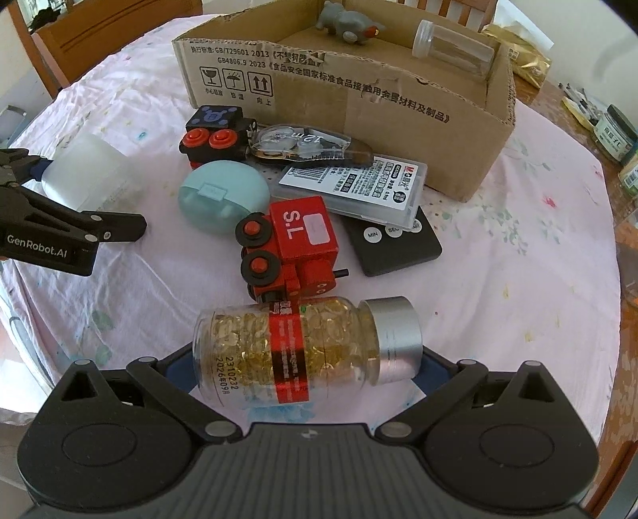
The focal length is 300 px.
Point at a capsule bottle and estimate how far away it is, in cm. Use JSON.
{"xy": [295, 355], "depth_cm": 10.2}
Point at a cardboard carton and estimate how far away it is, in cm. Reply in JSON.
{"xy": [359, 100], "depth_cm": 15.6}
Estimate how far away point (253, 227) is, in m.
0.144
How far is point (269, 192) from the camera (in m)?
0.174
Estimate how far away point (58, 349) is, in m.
0.141
